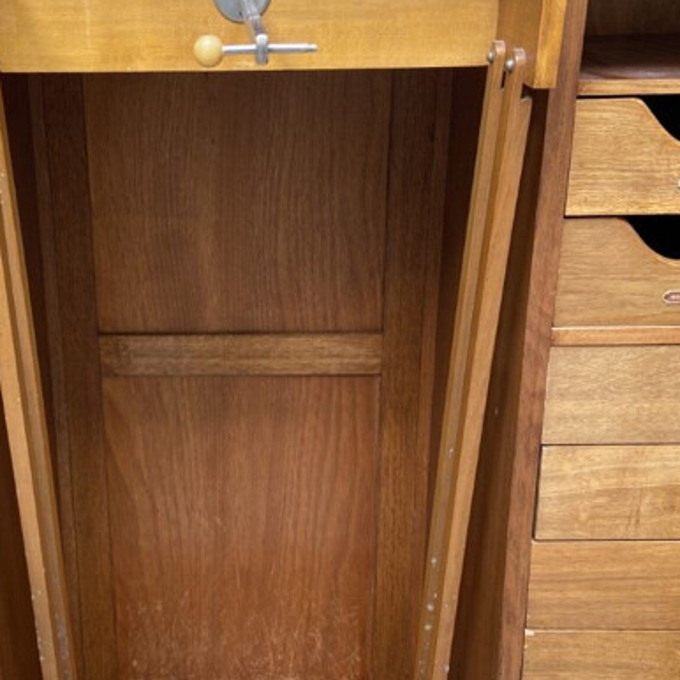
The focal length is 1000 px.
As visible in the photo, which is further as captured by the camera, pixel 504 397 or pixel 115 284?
pixel 115 284

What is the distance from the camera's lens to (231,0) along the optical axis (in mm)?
1063

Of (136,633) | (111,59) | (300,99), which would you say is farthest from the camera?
(136,633)

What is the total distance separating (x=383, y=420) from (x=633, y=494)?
0.56 metres

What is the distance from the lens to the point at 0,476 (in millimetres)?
1340

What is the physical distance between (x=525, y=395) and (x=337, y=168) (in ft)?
1.80

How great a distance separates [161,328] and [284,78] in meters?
0.45

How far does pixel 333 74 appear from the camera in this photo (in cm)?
154

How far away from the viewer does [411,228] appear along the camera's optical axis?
1633 mm

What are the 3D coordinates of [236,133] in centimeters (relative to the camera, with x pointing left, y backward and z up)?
(16, -155, 32)

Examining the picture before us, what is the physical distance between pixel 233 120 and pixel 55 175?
0.29 m

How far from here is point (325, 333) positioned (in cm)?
169

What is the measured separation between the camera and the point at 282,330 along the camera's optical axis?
1684 mm

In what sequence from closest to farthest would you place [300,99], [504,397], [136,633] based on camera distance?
[504,397]
[300,99]
[136,633]

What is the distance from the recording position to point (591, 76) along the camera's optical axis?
1.12 metres

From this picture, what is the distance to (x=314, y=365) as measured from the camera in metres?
1.71

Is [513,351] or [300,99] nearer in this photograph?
[513,351]

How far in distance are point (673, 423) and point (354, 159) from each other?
2.08 ft

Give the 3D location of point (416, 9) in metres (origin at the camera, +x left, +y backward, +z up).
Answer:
(-0.08, -1.11, 0.36)

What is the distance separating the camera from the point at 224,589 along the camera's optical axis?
185 centimetres

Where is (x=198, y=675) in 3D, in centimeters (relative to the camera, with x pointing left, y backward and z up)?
(27, -191, -65)

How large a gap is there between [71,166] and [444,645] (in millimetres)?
903
